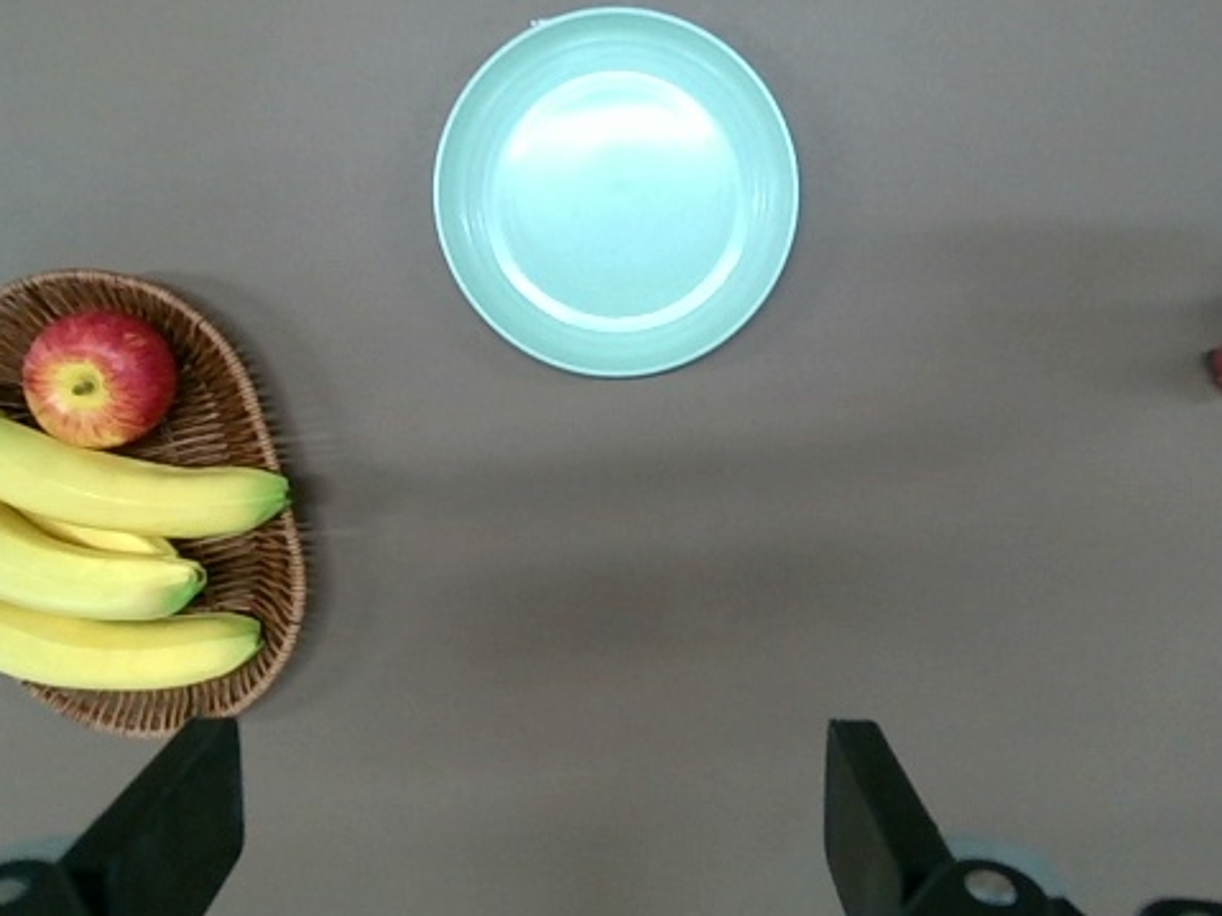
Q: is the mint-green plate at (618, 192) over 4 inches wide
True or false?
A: true
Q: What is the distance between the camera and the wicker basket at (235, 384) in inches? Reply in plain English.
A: The depth is 21.8 inches.
